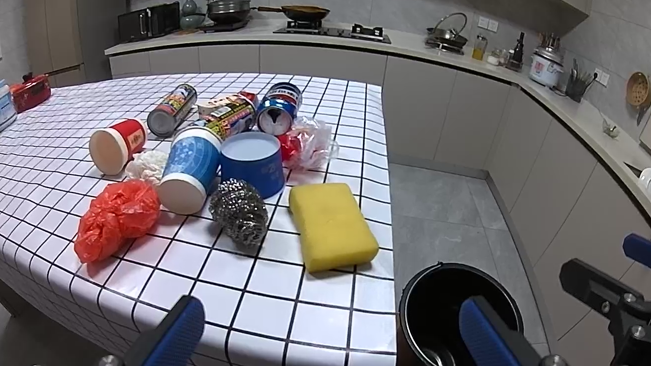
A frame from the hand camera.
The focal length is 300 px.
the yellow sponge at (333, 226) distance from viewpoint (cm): 28.7
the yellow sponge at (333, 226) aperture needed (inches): 2.6
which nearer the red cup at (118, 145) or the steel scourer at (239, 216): steel scourer
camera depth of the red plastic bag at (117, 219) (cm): 24.5
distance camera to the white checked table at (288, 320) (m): 0.232
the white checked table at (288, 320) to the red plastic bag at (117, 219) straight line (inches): 7.6
